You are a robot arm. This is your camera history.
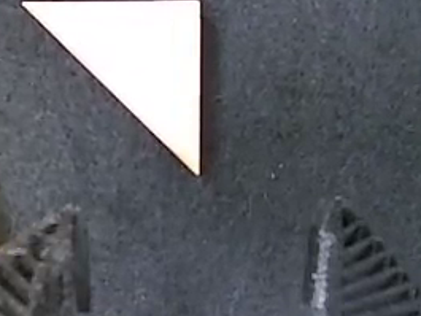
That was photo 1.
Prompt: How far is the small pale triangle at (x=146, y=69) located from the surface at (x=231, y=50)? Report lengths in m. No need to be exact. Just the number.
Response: 0.02

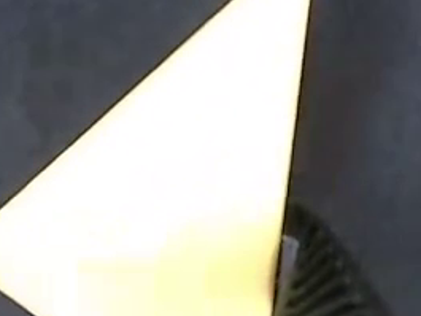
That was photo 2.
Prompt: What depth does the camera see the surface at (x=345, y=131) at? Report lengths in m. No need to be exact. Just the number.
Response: 0.13

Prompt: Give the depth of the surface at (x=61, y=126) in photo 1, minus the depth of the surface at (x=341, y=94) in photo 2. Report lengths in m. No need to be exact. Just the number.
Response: 0.02

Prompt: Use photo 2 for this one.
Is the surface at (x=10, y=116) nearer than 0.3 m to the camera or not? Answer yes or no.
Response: Yes

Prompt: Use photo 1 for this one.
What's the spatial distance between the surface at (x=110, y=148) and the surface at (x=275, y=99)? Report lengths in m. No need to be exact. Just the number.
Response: 0.04

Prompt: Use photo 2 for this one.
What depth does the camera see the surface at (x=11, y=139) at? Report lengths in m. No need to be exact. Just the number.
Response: 0.14

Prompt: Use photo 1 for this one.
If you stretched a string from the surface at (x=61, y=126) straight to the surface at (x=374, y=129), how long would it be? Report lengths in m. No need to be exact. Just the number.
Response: 0.07

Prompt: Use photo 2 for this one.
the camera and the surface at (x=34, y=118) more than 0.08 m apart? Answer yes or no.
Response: Yes

